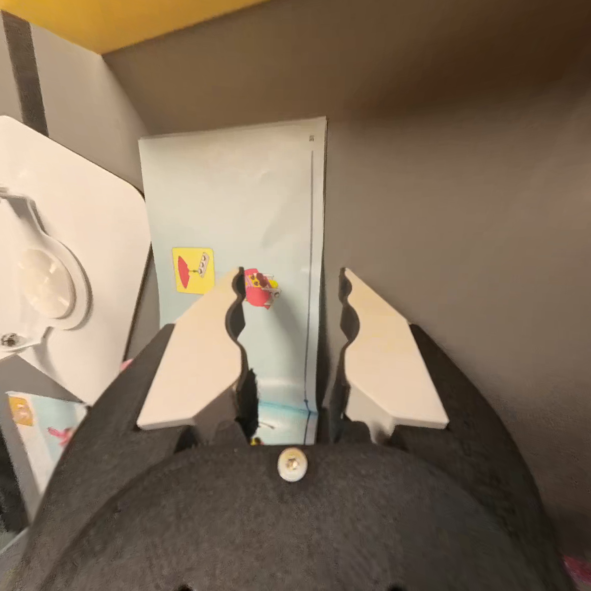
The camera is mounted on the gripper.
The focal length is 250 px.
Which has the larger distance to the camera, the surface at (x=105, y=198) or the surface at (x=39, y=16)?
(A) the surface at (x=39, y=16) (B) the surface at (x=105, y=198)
B
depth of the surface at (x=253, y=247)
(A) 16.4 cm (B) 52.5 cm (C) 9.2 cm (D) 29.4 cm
A
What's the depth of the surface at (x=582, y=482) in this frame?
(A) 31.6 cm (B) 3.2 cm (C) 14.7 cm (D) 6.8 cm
C
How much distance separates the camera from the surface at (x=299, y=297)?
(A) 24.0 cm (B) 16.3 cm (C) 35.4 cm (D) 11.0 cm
B
